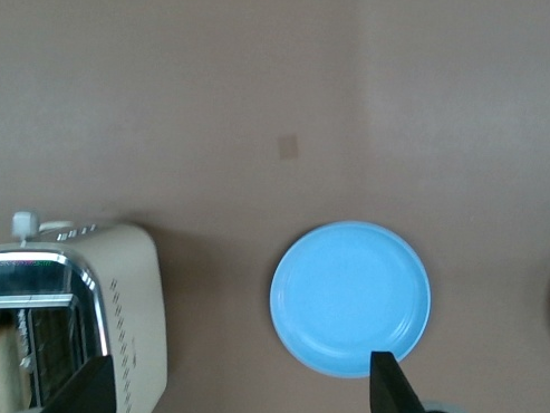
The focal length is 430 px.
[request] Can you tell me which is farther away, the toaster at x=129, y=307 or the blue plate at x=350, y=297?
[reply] blue plate
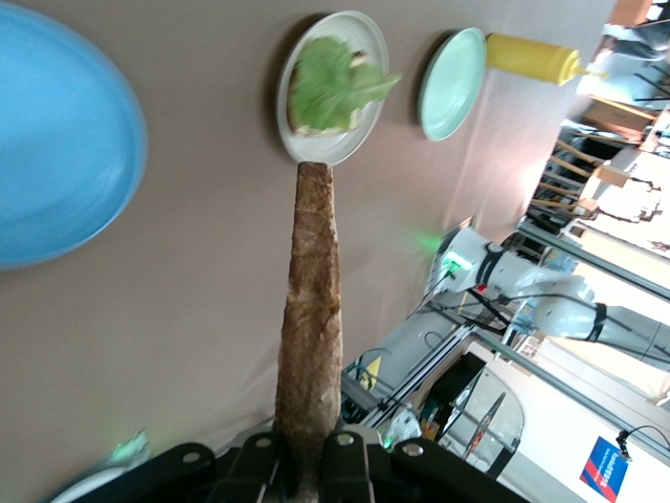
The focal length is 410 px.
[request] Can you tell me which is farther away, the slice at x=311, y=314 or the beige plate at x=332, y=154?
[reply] beige plate
